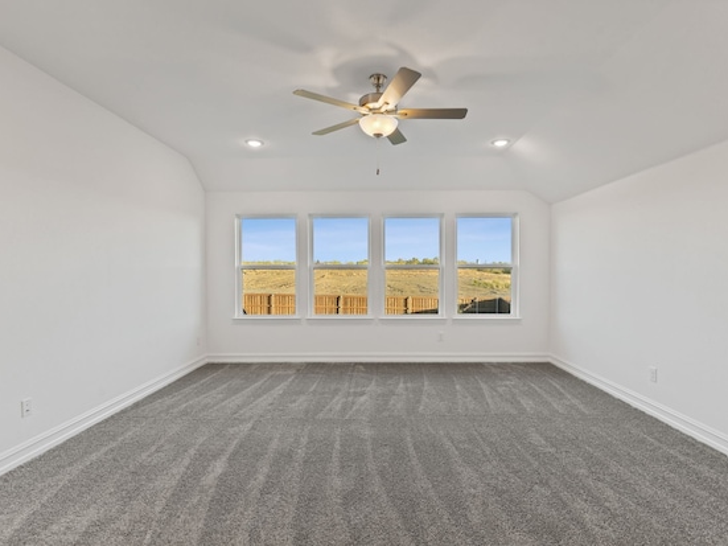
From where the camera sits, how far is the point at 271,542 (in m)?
1.61

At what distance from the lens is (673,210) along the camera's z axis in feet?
9.04

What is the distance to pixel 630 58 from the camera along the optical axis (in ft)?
6.86

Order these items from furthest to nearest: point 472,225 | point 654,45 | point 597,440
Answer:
point 472,225, point 597,440, point 654,45

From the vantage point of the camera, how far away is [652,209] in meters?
2.96

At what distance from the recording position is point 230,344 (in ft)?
16.0

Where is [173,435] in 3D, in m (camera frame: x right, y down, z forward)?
(-1.43, 1.23, 2.69)

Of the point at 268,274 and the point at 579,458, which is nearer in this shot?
the point at 579,458

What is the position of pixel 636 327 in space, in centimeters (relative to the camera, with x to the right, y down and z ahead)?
(254, 50, 314)

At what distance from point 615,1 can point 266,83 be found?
7.14 feet

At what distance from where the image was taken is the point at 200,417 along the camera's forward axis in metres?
3.03

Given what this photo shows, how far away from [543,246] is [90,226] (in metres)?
5.02

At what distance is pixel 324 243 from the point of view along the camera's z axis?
16.3 feet

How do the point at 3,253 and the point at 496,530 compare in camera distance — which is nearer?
the point at 496,530

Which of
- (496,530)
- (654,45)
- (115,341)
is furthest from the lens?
(115,341)

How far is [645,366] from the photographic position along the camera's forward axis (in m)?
3.03

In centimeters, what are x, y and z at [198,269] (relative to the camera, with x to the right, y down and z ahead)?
(-217, -5, 468)

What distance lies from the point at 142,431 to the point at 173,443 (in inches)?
15.5

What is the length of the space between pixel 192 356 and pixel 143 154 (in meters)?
2.43

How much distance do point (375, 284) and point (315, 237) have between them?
3.60 feet

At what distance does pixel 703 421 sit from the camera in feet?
8.11

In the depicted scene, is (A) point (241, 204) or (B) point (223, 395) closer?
(B) point (223, 395)

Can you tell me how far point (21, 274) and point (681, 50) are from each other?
13.9 feet
